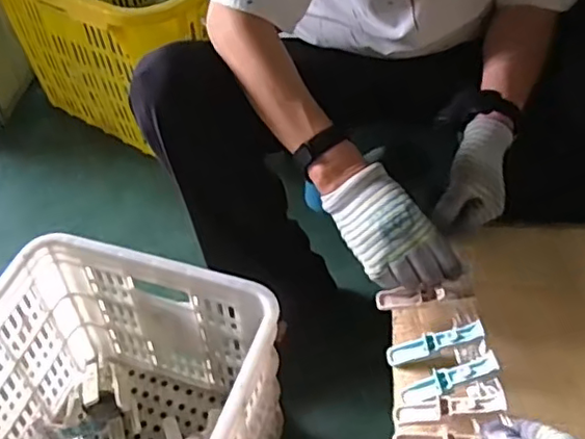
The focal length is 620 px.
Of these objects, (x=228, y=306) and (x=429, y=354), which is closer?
(x=429, y=354)

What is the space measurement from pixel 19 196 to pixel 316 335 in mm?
729

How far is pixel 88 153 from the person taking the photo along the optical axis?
1422 mm

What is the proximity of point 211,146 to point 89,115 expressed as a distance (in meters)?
0.713

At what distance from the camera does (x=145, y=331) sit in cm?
91.5

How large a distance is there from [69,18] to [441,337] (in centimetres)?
91.2

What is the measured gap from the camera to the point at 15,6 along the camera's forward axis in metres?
1.270

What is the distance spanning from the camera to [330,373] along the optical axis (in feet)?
3.186

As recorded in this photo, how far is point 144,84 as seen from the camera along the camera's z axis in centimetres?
71.3

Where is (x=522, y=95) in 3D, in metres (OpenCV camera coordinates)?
(0.302, -0.166, 0.854)

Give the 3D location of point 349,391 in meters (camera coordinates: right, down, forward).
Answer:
(0.083, 0.258, 0.968)

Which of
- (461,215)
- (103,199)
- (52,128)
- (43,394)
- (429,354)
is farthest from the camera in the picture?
(52,128)

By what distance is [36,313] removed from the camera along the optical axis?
840mm

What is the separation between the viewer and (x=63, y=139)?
1.459m

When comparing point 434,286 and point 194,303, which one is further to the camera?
point 194,303

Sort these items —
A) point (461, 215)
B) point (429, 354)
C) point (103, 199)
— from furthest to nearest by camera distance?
point (103, 199), point (461, 215), point (429, 354)

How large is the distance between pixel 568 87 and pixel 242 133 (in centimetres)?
67.0

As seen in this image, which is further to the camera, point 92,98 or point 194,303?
point 92,98

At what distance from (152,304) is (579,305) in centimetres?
52.7

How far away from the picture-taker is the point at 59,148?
4.691ft

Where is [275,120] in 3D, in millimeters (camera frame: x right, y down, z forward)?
(-20, -114, 710)

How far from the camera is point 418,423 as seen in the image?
0.608 meters

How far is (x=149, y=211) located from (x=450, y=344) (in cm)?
79.2
